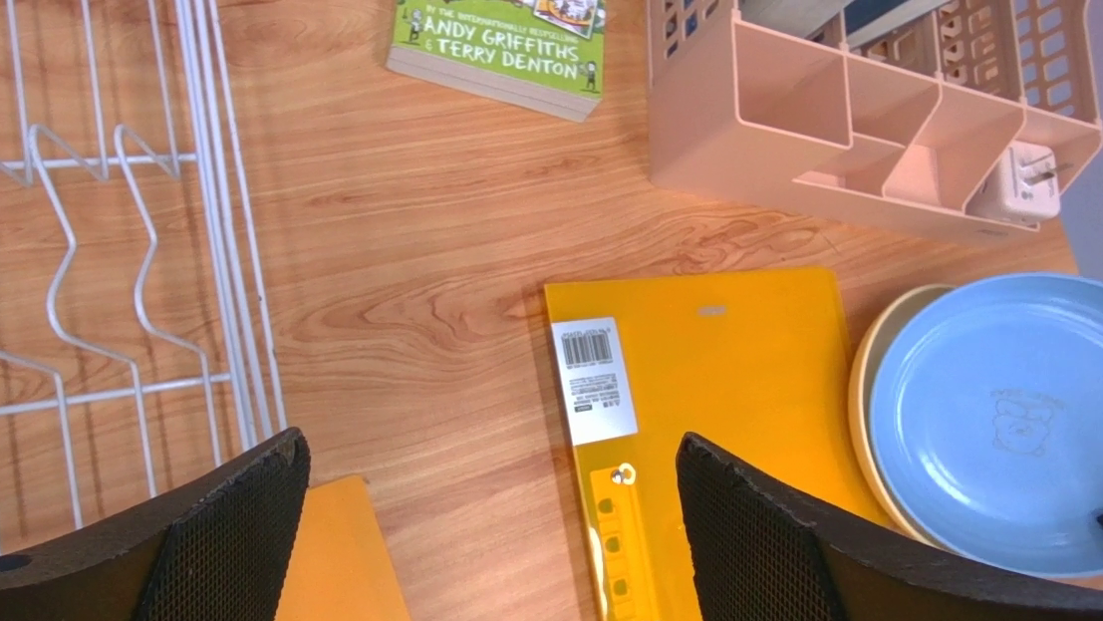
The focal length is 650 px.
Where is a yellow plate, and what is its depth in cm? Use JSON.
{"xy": [899, 312], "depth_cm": 45.7}
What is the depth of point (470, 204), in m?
0.387
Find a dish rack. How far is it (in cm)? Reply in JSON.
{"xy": [62, 380], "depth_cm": 30.4}
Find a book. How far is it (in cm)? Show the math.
Position in the image: (513, 51)
Edge pixels: (389, 55), (603, 61)
Span in pixels = √((603 - 389)² + (61 - 55)²) = 214 px
Actual span ≈ 13.2 cm
Depth = focal length · actual span / span in pixels = 650 · 13.2 / 214 = 40.1 cm
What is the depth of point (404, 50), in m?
0.365
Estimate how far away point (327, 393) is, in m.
0.344
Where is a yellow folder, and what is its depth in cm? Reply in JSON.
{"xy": [726, 342], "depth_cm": 42.7}
